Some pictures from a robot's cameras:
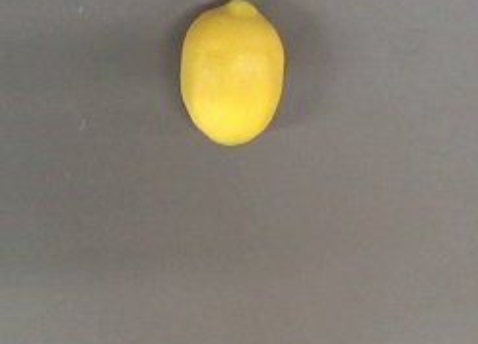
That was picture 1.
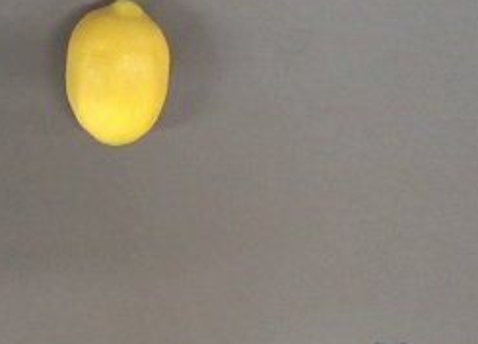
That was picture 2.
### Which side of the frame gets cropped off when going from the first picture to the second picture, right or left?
left

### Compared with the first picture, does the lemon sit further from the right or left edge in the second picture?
right

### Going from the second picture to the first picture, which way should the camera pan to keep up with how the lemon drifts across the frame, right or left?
right

